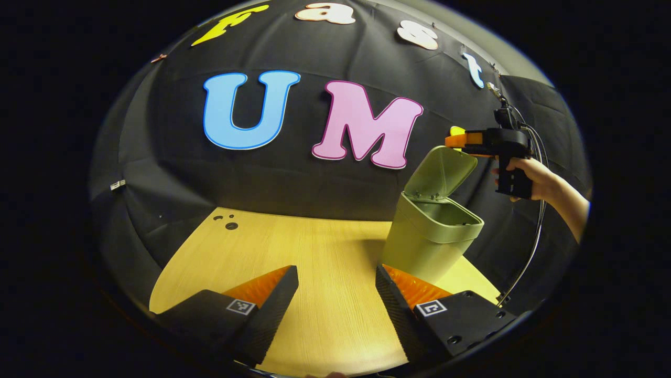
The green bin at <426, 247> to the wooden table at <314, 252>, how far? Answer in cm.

around 34.6 centimetres

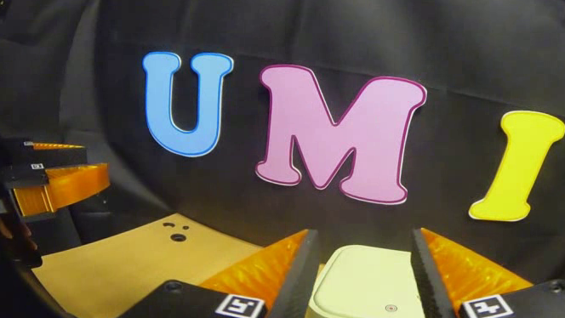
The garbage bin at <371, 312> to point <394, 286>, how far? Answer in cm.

around 6.7 centimetres

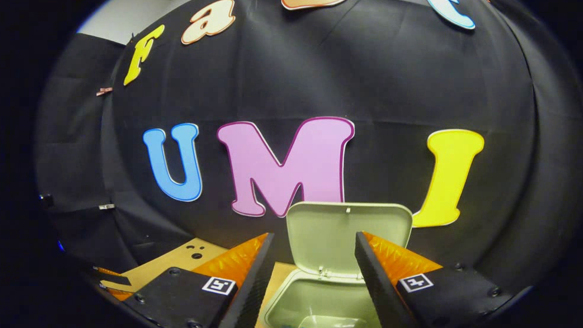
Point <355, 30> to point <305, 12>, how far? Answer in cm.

around 14.9 centimetres

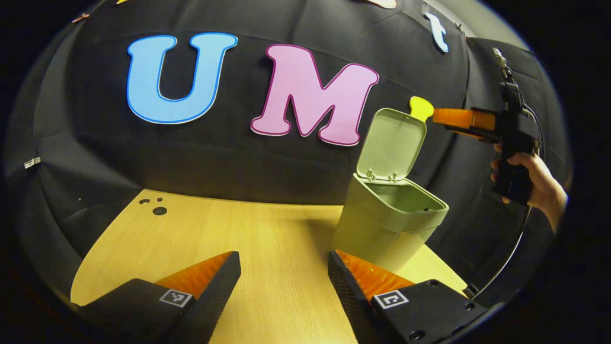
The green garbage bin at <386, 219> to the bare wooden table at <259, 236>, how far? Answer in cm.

around 37.0 centimetres

